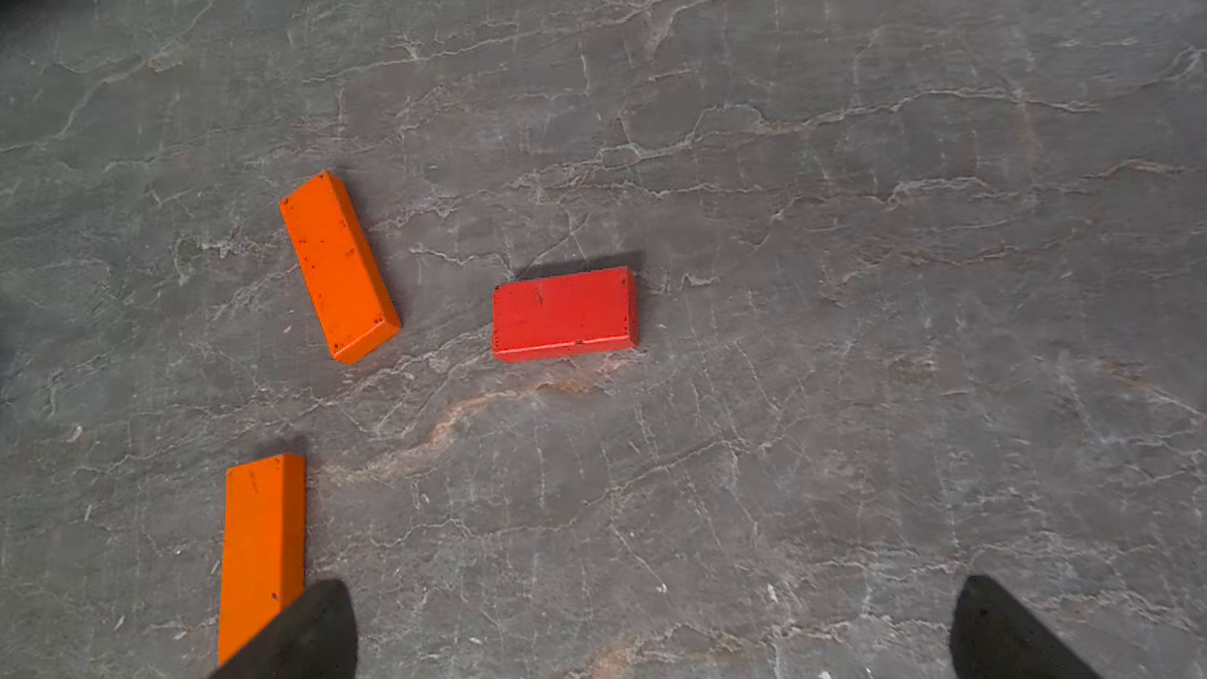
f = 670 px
| the red block at pixel (560, 316) length | 63 millimeters |
| breadth of the red block at pixel (560, 316) | 32 millimeters |
| the red block at pixel (560, 316) z distance from camera | 287 millimeters |
| the red block at pixel (560, 316) → the orange block at pixel (326, 233) length | 133 millimeters |
